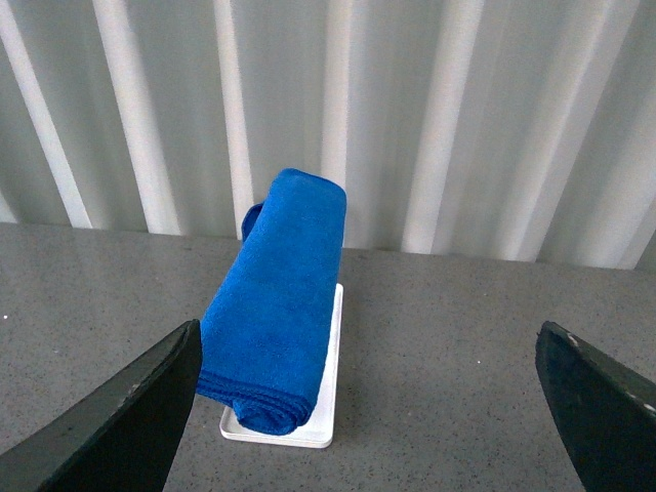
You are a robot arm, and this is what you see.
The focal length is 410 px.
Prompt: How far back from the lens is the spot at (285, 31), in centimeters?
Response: 54.0 centimeters

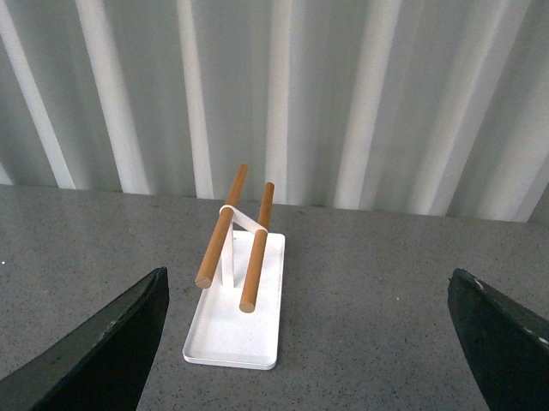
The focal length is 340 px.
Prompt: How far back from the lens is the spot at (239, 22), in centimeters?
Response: 54.1 centimeters

